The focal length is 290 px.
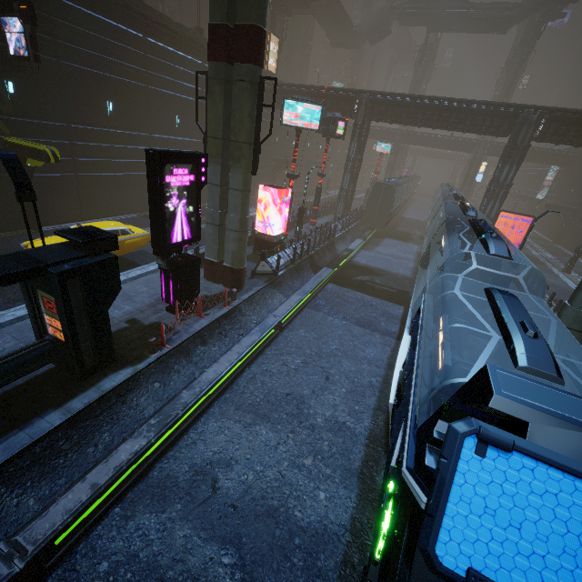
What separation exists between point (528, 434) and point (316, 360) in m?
9.64

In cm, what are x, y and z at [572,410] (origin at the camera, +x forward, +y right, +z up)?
(297, 287, -122)

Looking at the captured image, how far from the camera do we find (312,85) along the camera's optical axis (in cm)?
2750

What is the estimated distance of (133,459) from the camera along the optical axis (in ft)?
22.6

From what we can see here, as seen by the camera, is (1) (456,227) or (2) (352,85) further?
(2) (352,85)

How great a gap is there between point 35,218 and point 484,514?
22894mm

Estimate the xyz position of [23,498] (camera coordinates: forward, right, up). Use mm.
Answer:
(6211, -5716, -4435)

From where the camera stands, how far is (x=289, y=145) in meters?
43.9

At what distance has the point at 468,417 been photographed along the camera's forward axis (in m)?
2.82

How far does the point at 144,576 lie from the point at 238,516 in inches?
79.7

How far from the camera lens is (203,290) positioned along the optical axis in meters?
14.0

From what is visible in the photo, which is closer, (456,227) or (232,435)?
(232,435)

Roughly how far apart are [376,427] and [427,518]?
761cm

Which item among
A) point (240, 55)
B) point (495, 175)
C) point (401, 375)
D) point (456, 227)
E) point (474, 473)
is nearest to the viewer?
point (474, 473)

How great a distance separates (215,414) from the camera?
9211 mm

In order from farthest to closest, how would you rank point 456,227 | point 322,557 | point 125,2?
point 125,2, point 456,227, point 322,557

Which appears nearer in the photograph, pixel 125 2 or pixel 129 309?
pixel 129 309

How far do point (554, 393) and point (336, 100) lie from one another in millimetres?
31853

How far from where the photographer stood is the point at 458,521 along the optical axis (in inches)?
101

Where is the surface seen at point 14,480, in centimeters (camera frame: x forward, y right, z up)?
(623, -593, -406)

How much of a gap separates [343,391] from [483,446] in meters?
8.57

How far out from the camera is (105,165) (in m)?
20.3

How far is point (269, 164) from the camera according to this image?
40125mm
